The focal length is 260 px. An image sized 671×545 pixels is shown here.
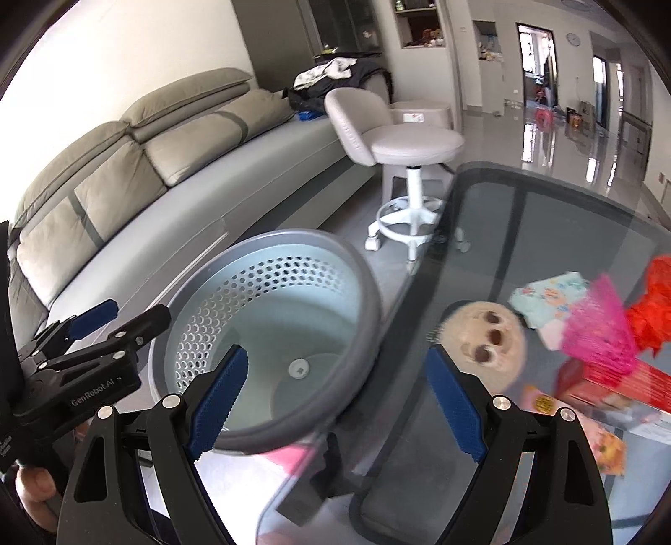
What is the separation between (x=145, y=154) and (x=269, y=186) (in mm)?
722

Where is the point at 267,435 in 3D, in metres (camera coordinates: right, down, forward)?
(-0.046, 0.100, 0.148)

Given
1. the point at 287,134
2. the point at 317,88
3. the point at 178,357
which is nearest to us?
the point at 178,357

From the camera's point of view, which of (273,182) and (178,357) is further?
(273,182)

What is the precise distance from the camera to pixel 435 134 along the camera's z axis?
63.4cm

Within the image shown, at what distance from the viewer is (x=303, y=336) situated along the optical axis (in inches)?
17.35

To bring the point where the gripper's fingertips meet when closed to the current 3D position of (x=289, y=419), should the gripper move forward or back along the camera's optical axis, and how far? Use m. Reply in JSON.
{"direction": "forward", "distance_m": 0.023}

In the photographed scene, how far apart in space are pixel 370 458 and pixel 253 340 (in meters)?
0.291

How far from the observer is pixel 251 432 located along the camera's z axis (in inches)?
5.91

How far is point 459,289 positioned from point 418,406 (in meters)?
0.124

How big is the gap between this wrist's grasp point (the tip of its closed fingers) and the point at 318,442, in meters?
0.090

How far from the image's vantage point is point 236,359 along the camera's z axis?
9.9 centimetres

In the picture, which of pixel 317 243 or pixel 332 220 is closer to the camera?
pixel 317 243

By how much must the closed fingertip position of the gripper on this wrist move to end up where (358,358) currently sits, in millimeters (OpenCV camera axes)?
(14, 14, 46)

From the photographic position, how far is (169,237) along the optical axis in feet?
1.444

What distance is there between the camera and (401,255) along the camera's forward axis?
88.8 centimetres

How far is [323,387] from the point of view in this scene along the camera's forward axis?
0.535ft

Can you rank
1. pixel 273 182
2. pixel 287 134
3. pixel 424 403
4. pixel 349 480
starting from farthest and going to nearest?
pixel 287 134 > pixel 273 182 > pixel 424 403 > pixel 349 480

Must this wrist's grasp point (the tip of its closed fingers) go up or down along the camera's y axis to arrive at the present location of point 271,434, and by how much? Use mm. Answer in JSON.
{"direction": "down", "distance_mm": 62}

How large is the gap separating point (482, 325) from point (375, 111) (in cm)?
83.7

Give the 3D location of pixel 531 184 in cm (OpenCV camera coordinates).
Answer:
(37.0, -19.5, 35.7)

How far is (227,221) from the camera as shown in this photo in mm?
543

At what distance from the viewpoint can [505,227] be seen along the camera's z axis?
0.290 meters

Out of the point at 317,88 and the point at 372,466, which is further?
the point at 317,88

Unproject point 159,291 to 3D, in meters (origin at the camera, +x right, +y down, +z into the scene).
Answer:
(-0.362, 0.011, 0.437)

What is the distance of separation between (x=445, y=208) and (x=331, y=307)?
21.7cm

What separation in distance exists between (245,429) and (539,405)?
0.682 ft
